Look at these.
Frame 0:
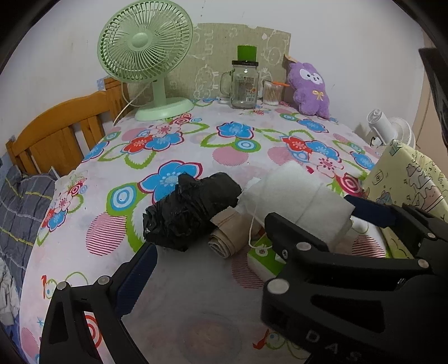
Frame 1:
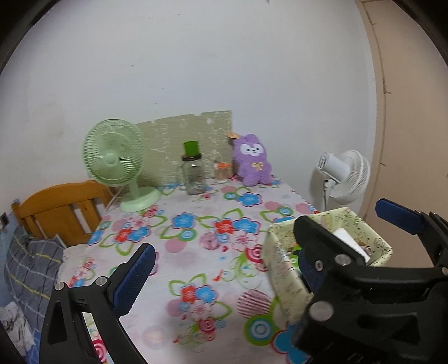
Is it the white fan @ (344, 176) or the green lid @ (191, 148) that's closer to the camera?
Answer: The green lid sits closer.
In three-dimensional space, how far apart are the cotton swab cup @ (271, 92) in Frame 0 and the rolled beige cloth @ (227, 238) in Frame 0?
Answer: My estimate is 19.8 in.
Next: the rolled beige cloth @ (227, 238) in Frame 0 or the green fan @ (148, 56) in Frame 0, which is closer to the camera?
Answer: Closer: the rolled beige cloth
